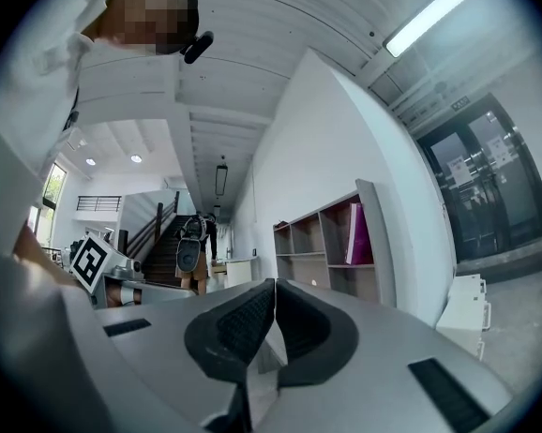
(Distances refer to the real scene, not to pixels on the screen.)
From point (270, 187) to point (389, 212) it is 133cm.
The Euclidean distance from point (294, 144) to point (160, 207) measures 511cm.
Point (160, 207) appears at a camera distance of 423cm.
